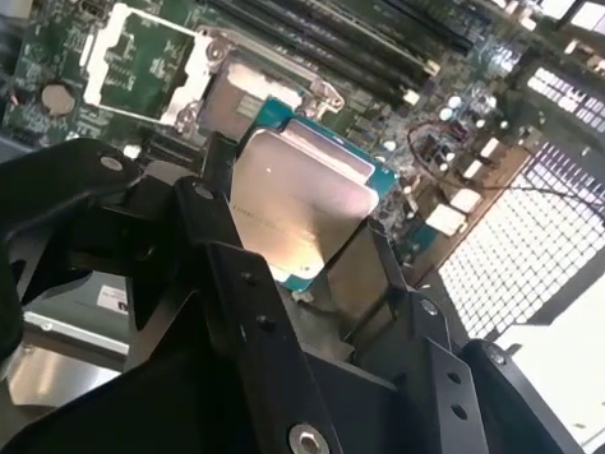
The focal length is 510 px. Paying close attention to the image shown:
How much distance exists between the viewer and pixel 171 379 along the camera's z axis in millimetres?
72

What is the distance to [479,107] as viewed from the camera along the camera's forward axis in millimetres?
337

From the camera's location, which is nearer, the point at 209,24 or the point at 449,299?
the point at 209,24

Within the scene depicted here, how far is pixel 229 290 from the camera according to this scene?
81 millimetres

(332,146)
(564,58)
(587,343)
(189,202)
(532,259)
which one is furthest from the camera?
(587,343)

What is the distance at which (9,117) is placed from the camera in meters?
0.32

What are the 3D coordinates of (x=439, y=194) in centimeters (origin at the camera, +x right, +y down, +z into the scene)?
(9.4, -2.3, 35.4)

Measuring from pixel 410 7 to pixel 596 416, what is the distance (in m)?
0.50

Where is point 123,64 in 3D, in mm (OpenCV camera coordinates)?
(-112, -102, 307)

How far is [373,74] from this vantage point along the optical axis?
31.7cm

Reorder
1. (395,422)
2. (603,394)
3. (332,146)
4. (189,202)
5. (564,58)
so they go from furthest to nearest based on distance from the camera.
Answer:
1. (603,394)
2. (564,58)
3. (332,146)
4. (189,202)
5. (395,422)

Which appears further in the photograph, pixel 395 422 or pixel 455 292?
pixel 455 292

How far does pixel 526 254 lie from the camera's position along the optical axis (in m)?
0.29

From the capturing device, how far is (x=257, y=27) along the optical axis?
29.8cm

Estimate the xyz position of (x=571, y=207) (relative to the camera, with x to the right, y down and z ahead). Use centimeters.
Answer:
(14.3, -1.1, 27.5)

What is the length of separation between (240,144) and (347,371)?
7.1 centimetres

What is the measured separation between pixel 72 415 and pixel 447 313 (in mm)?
298

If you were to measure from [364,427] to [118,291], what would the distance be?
0.22m

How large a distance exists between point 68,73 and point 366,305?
26.8 centimetres

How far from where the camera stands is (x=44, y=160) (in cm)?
9.3

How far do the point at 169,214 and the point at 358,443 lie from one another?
58 mm

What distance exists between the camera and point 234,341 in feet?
0.24

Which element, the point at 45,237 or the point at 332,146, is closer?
the point at 45,237
